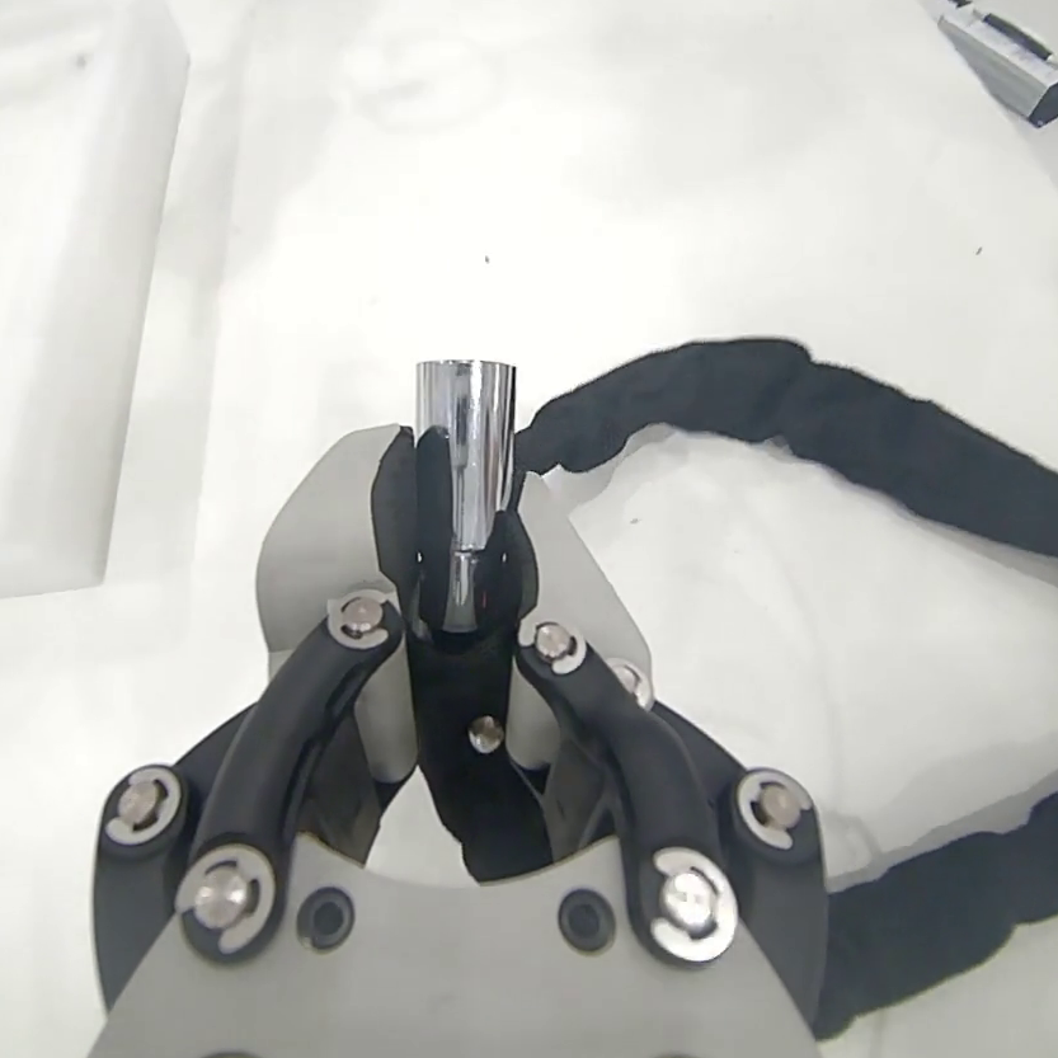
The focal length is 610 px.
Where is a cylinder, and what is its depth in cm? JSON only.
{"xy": [464, 398], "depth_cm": 11.4}
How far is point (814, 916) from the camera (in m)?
0.06
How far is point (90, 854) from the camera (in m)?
0.17
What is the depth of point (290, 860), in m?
0.06
